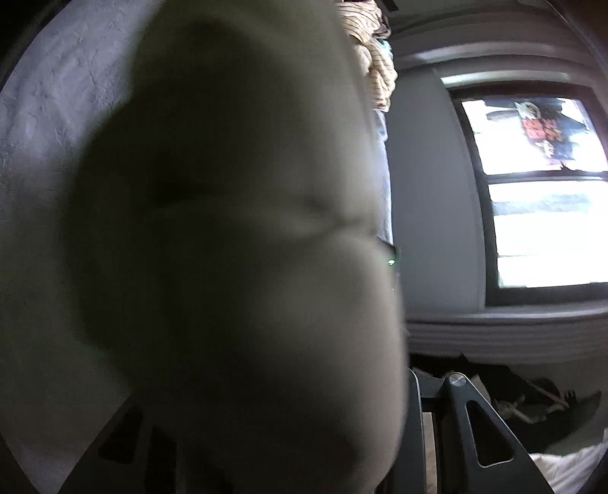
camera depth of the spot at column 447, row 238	107.7 cm
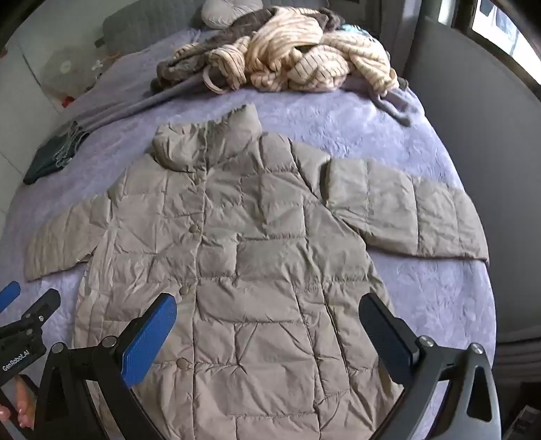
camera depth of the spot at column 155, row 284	25.2 cm
